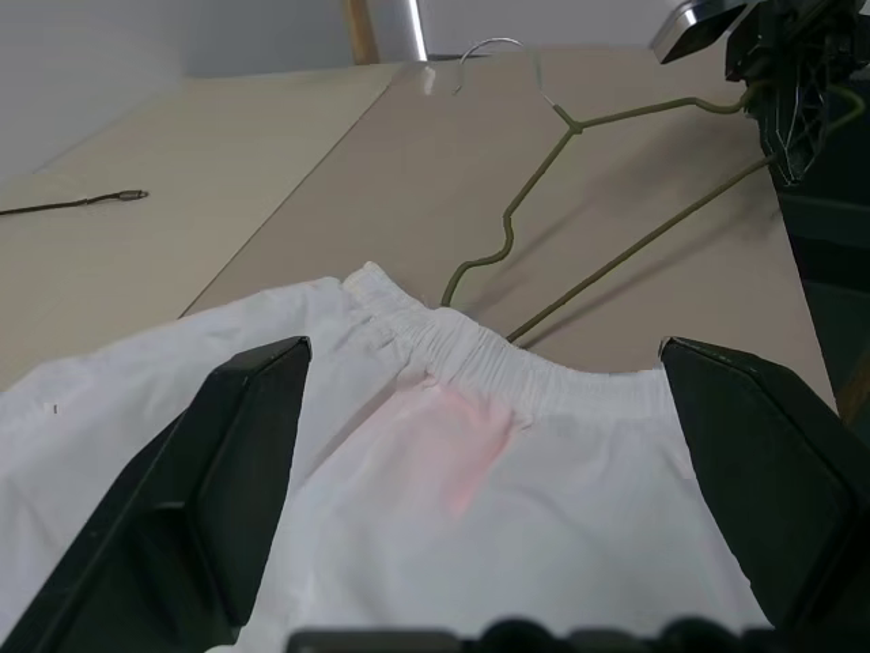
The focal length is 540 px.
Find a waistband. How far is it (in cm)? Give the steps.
Location: (469, 359)
Edges: (361, 307), (668, 417)
Size in the image = √((668 − 361)² + (417 − 307)²) = 326 px
Real size ≈ 17.8 cm
Distance = focal length × real size ÷ size in the image = 540 × 17.8 ÷ 326 = 29.5 cm
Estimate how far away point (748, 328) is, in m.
0.275
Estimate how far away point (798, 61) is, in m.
0.286
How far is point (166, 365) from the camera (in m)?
0.319
